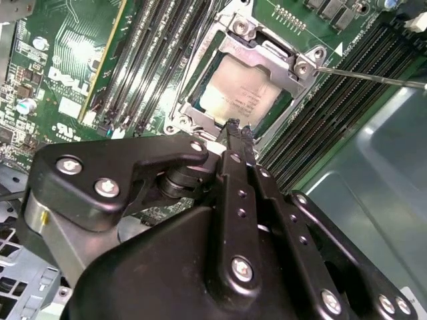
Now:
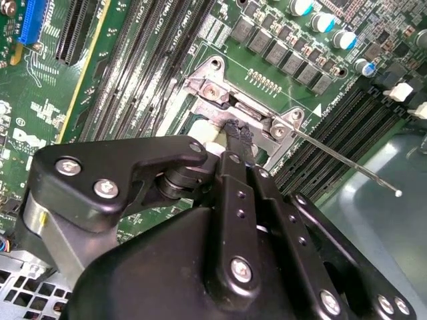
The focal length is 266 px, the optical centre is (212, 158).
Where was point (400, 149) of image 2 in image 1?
[415, 91]
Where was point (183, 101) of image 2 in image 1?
[213, 37]
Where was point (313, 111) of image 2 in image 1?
[335, 50]
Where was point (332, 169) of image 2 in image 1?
[351, 111]
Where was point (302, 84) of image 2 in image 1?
[326, 20]
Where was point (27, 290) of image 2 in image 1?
hidden
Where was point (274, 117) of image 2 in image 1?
[298, 54]
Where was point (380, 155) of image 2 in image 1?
[395, 98]
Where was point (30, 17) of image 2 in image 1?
out of view
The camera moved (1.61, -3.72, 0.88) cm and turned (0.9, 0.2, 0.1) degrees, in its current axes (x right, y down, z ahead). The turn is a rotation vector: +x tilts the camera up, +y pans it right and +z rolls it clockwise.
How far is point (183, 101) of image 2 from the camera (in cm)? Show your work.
In image 1: (213, 37)
Lens distortion: small
Without the rotation = (213, 37) rotated by (-0.9, -0.2, -0.1) degrees = (212, 42)
Parallax in y = 42 - 101 = -59 px
Pixels from centre = 42 - 158 = -116 px
Depth = (focal length * move down - pixels from centre * move ahead) / parallax = (266 * (-3.72) - (-116) * 0.88) / (-59) = (-989.52 - (-102.08)) / (-59) = -887.44 / (-59) = 15.0 cm
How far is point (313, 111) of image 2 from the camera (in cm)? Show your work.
In image 1: (335, 50)
Lens distortion: small
Without the rotation = (335, 50) rotated by (-0.9, -0.2, -0.1) degrees = (333, 55)
Parallax in y = 55 - 111 = -56 px
Pixels from centre = 55 - 158 = -103 px
Depth = (focal length * move down - pixels from centre * move ahead) / parallax = (266 * (-3.72) - (-103) * 0.88) / (-56) = (-989.52 - (-90.64)) / (-56) = -898.88 / (-56) = 16.1 cm
